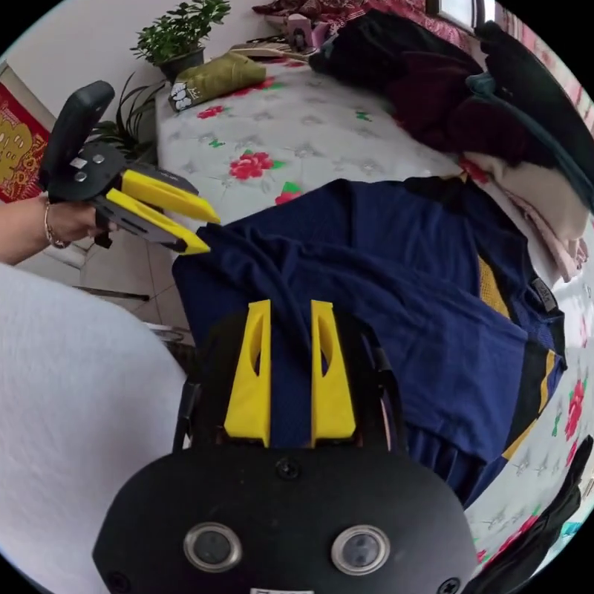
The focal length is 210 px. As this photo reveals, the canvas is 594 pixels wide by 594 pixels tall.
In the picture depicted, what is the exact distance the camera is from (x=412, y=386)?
9.10 inches

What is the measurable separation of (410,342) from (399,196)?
24.5 cm

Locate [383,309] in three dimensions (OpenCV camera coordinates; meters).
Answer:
(0.115, 0.016, 0.263)

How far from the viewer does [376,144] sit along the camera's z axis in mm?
374

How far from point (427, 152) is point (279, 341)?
1.727 feet

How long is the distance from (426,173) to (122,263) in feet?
6.415

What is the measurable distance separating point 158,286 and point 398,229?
1479 mm

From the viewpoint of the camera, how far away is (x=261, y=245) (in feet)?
1.000

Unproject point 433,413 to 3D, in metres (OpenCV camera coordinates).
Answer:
(0.185, 0.152, 0.218)

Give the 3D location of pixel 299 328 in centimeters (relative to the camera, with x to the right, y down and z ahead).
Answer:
(0.3, 4.0, 25.9)

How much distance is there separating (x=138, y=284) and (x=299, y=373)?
1.574 m

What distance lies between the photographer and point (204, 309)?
0.280 meters

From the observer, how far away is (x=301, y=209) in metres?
0.323

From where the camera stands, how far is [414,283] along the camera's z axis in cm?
27.0

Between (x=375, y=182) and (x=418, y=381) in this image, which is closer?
(x=418, y=381)

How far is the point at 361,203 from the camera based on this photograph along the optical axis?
12.40 inches

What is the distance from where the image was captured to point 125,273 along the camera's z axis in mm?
1301

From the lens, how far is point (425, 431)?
8.39 inches

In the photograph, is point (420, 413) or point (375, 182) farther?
point (375, 182)

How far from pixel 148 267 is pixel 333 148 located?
1510mm
